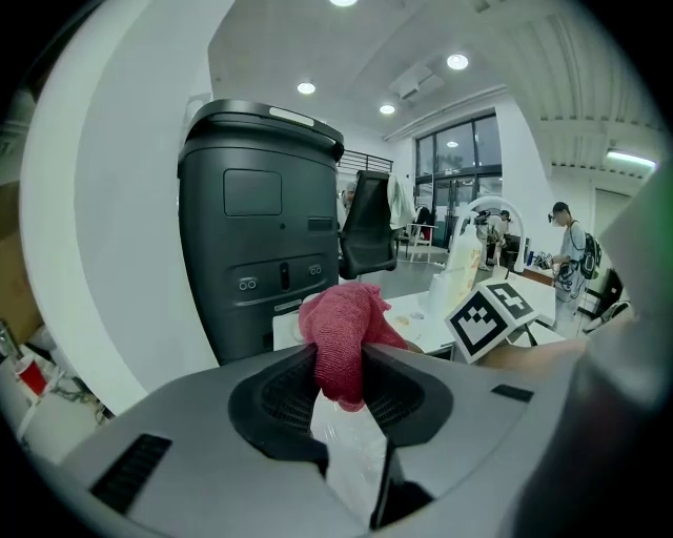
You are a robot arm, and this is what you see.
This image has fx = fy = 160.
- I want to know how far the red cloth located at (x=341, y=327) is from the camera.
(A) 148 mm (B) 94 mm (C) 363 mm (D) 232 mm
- B
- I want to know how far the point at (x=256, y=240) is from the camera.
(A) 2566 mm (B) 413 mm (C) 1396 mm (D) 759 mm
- B
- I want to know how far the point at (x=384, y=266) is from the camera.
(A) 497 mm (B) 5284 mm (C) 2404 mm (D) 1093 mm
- D
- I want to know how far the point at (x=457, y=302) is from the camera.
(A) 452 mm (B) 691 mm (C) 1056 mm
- A
